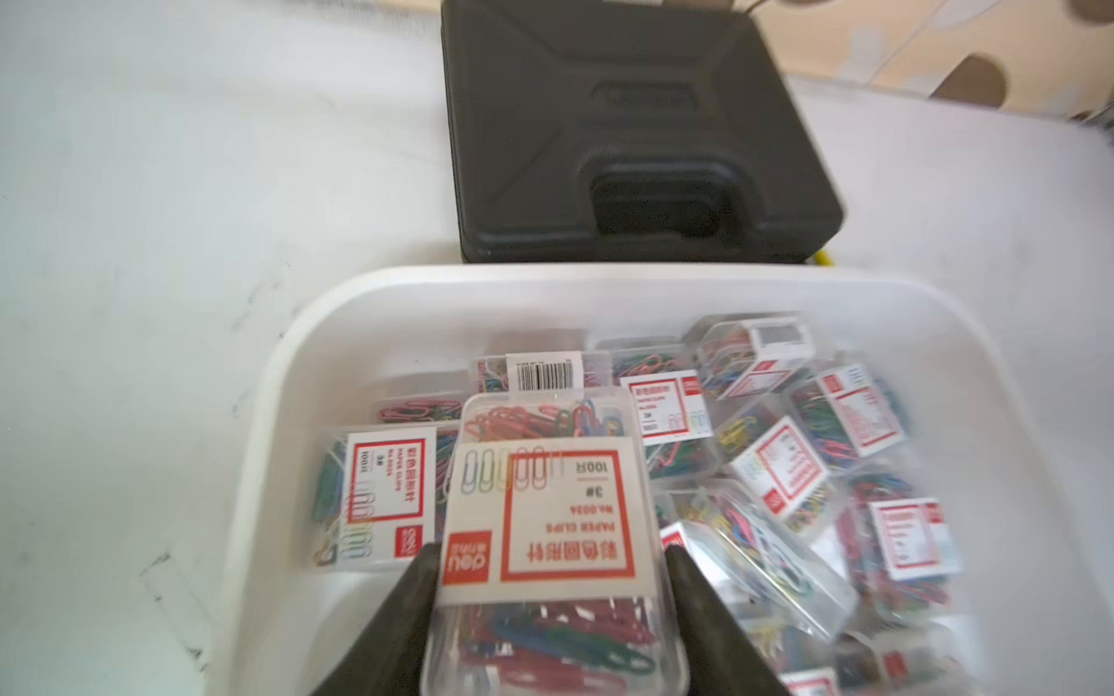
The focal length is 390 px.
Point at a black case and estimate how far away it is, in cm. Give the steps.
Pixel: (632, 148)
Opposite edges: (450, 130), (804, 131)
Size in pixels = sqrt((804 - 450)^2 + (131 - 130)^2) = 354 px
Actual size: about 21.7 cm
Depth = focal length * actual size / size in pixels = 390 * 21.7 / 354 = 23.9 cm
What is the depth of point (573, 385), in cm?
18.4
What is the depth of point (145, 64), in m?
0.27
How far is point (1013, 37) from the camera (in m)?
0.37
